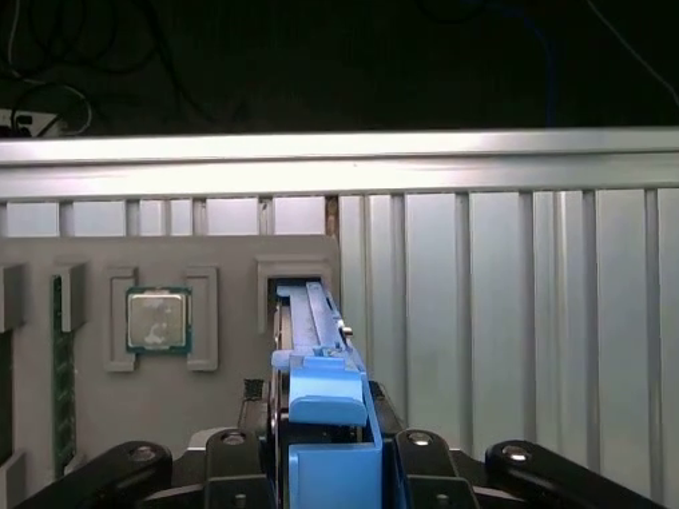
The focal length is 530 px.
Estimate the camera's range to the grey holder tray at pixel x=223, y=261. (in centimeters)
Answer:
31.0 cm
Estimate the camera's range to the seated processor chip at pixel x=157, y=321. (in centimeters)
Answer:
29.7 cm
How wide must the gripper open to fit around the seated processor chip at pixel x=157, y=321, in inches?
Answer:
1.4 in
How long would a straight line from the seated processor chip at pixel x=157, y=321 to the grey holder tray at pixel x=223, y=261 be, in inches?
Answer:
2.0 in
